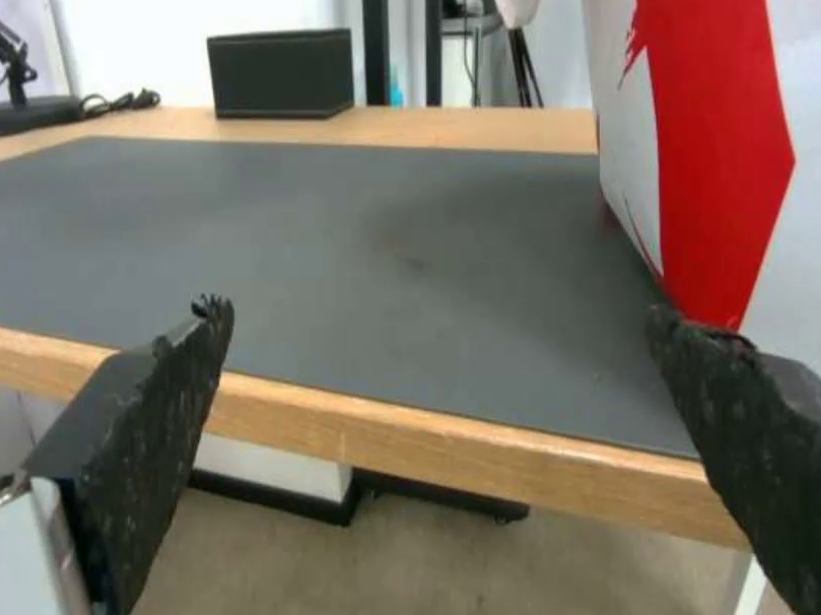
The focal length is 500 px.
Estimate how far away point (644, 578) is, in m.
1.104
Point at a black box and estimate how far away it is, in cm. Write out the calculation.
Location: (285, 72)
Endpoints: (212, 79), (352, 72)
Apparent span = sqrt((352 - 212)**2 + (79 - 72)**2) = 140 px
Physical span ~ 22.4 cm
Depth = focal length * physical span / apparent span = 500 * 22.4 / 140 = 80.0 cm
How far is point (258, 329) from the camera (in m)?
0.293
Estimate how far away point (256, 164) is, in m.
0.569
